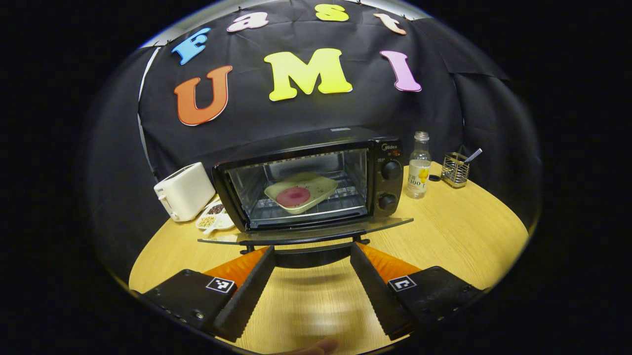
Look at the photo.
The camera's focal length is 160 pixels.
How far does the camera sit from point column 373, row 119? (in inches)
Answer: 22.6 inches
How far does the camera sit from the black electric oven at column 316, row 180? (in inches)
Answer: 15.0 inches
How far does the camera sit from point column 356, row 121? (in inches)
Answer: 22.7 inches
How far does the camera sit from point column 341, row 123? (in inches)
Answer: 22.6 inches
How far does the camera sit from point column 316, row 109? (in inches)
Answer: 21.6 inches
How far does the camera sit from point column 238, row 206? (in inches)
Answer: 10.8 inches
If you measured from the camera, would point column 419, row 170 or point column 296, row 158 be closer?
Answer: point column 296, row 158
